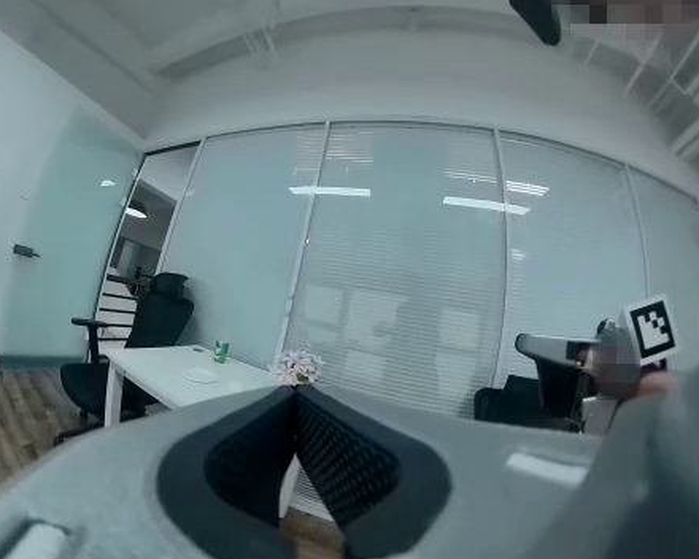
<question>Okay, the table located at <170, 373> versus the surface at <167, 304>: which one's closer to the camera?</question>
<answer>The table located at <170, 373>.</answer>
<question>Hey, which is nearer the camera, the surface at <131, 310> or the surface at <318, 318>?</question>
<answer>The closer one is the surface at <318, 318>.</answer>
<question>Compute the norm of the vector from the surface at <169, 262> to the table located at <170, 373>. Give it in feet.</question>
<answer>Somewhere around 3.7 feet.</answer>
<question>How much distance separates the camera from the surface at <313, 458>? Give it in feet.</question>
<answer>Somewhere near 0.3 feet.</answer>
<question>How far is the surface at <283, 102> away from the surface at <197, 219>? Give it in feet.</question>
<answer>Just about 3.8 feet.</answer>
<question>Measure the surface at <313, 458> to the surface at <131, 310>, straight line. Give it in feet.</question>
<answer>Roughly 11.6 feet in a straight line.</answer>
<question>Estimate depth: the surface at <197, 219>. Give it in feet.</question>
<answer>Maybe 4.9 feet.</answer>
